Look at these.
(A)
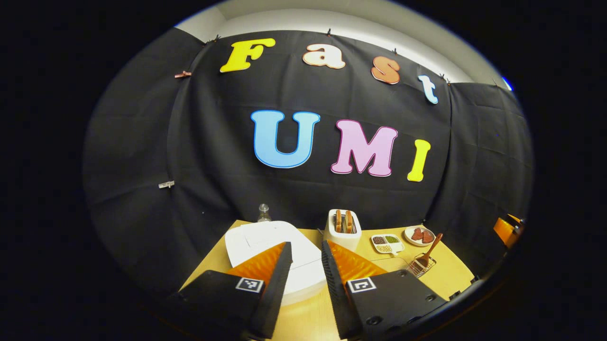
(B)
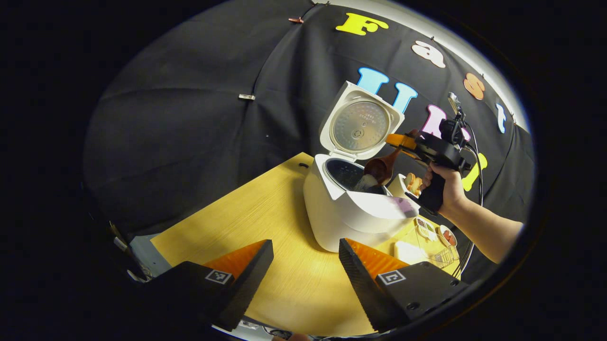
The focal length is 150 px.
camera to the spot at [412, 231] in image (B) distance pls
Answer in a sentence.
The spot at [412, 231] in image (B) sits 52.4 cm from the camera.
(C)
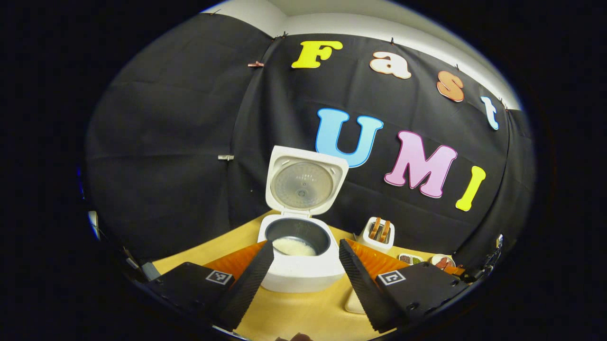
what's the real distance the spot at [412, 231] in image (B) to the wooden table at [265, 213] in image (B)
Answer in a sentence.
In the real scene, the spot at [412, 231] in image (B) and the wooden table at [265, 213] in image (B) are separated by 64.7 cm, point to point.
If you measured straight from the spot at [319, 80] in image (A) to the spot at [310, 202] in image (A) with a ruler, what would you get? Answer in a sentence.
The spot at [319, 80] in image (A) and the spot at [310, 202] in image (A) sit about 71.2 cm from each other.
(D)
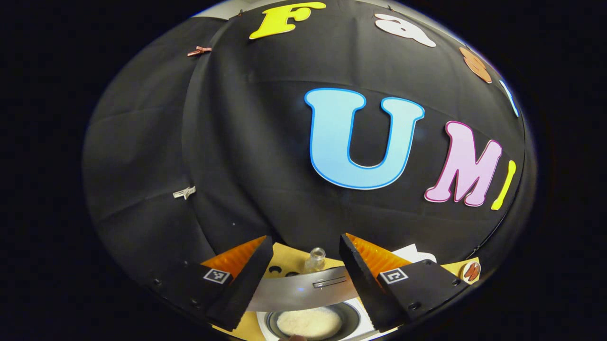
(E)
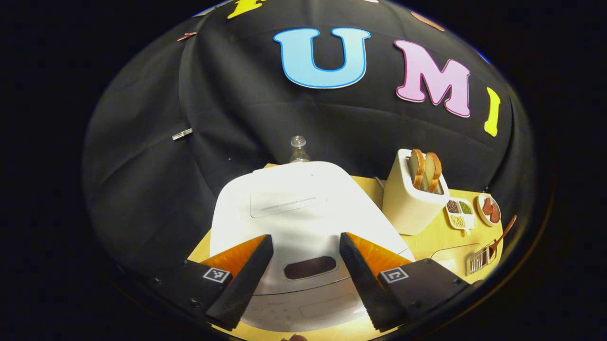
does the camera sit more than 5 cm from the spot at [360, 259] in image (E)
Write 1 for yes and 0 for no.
1
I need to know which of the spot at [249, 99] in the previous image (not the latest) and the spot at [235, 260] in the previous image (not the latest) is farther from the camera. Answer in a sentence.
Comparing how far the spot at [249, 99] in the previous image (not the latest) and the spot at [235, 260] in the previous image (not the latest) are from the camera, the farther is the spot at [249, 99] in the previous image (not the latest).
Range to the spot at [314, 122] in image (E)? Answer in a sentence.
The distance from the camera to the spot at [314, 122] in image (E) is 49.2 cm.
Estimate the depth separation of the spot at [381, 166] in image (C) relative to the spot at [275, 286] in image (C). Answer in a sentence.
Along the viewing axis, the spot at [381, 166] in image (C) lies beyond the spot at [275, 286] in image (C) by 39.0 cm.
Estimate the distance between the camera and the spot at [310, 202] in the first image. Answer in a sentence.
The distance between the lens and the spot at [310, 202] in the first image is 75.0 cm.
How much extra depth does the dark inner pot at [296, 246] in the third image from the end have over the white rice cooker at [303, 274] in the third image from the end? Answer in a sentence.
Measured from the camera, the dark inner pot at [296, 246] in the third image from the end sits behind the white rice cooker at [303, 274] in the third image from the end by 24.0 cm.
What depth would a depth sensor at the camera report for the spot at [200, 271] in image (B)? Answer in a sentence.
The picture puts the spot at [200, 271] in image (B) at a depth of 6.3 cm.
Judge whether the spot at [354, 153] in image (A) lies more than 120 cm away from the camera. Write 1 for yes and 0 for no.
0
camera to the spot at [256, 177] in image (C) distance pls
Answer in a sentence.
The depth of the spot at [256, 177] in image (C) is 88.9 cm.
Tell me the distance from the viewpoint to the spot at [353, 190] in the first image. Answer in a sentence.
From where the picture was taken, the spot at [353, 190] in the first image is about 72.5 cm away.
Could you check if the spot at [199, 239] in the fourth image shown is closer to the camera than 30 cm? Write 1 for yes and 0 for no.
0
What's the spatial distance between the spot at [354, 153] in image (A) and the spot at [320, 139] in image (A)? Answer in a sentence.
Measured in 3D, the distance from the spot at [354, 153] in image (A) to the spot at [320, 139] in image (A) is 18.0 cm.
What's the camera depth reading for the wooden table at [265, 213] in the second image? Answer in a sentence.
The wooden table at [265, 213] in the second image appears at a camera distance of 38.5 cm.
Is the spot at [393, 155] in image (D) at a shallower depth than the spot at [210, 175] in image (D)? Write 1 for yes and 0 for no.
1
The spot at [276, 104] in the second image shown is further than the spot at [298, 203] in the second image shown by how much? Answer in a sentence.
The spot at [276, 104] in the second image shown sits deeper in the scene than the spot at [298, 203] in the second image shown, by 26.2 cm.
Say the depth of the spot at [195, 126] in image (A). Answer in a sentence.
By my estimate, the spot at [195, 126] in image (A) is 61.3 cm from the camera.
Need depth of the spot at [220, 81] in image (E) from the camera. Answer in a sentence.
The distance from the camera to the spot at [220, 81] in image (E) is 42.5 cm.
